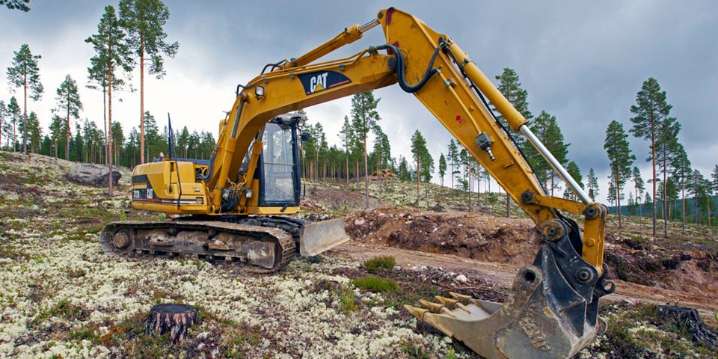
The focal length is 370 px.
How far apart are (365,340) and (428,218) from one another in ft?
39.0

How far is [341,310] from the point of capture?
571cm

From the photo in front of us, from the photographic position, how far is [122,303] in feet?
18.4

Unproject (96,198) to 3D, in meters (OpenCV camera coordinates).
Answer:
(-18.62, 1.35, 26.61)

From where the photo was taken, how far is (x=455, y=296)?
19.1 ft

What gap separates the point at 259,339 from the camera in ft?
15.1

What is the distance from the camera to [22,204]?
69.0 ft

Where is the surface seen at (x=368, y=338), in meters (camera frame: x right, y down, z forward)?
(0.12, 2.01, 4.75)

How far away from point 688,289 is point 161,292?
1418cm

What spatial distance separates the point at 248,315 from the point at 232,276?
2.34 metres

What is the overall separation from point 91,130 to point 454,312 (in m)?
88.9

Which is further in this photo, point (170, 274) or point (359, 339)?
point (170, 274)

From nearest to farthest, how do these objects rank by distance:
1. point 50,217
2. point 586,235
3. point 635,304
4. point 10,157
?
point 586,235 → point 635,304 → point 50,217 → point 10,157

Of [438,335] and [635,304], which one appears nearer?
[438,335]

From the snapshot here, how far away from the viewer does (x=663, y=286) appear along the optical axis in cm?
1131

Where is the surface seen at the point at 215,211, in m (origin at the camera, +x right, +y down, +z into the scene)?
(-3.53, 0.78, 9.18)

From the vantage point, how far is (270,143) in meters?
9.22

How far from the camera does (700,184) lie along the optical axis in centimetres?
6372

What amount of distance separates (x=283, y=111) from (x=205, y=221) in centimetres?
333

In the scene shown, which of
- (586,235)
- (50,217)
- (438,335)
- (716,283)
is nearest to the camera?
(586,235)

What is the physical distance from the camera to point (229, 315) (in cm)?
534

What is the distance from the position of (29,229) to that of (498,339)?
15487 millimetres
